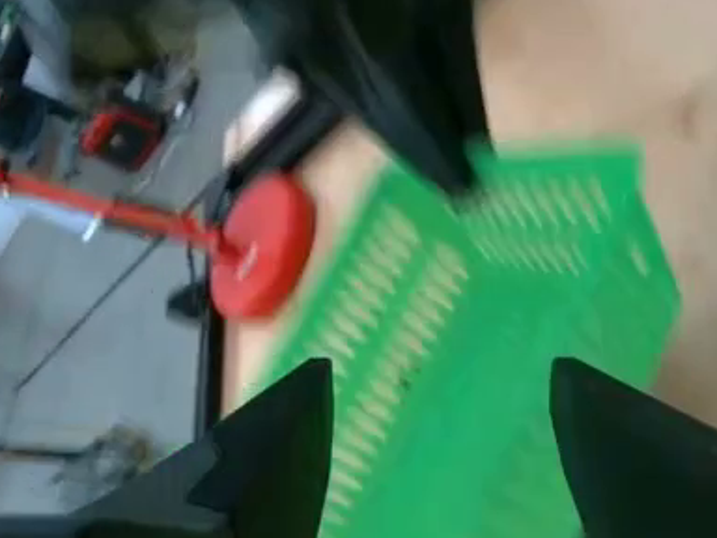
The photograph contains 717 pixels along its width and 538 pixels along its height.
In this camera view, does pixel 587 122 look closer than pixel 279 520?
No

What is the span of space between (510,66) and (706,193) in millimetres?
190

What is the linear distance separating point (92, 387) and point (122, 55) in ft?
11.362

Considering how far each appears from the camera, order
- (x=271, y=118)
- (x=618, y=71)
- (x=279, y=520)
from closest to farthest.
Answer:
(x=279, y=520) → (x=618, y=71) → (x=271, y=118)

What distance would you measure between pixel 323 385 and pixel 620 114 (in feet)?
1.041

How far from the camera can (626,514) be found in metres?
0.076

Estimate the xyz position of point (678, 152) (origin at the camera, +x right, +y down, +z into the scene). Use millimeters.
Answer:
(168, -61, 307)

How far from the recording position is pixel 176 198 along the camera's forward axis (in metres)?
3.321

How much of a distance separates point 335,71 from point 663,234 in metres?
0.204

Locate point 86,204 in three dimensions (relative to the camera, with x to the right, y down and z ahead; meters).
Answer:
(-0.252, -0.060, 0.580)

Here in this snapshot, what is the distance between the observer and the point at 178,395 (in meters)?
2.484

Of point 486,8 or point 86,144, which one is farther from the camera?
point 86,144

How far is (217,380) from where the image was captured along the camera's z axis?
60.0cm

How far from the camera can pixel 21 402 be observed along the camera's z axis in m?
4.186

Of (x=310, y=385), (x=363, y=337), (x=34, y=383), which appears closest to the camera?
(x=310, y=385)

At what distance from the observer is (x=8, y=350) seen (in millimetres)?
4968

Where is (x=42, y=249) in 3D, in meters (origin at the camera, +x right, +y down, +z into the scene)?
(-2.652, -0.164, 5.249)

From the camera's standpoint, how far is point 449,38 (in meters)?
0.183

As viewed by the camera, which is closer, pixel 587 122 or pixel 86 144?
pixel 587 122

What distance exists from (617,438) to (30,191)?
619 millimetres

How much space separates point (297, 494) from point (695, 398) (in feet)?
0.817

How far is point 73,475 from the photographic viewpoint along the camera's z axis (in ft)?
8.809

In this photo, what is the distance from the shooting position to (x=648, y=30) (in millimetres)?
347
